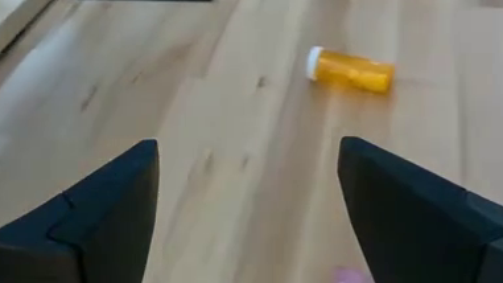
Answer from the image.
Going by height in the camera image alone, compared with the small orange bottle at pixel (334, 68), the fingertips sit lower.
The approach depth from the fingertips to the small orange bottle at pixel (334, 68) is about 21.8 centimetres.
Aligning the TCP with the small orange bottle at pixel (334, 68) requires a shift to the right.
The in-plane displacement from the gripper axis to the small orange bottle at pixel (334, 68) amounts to 8.6 centimetres to the right and 4.6 centimetres down.
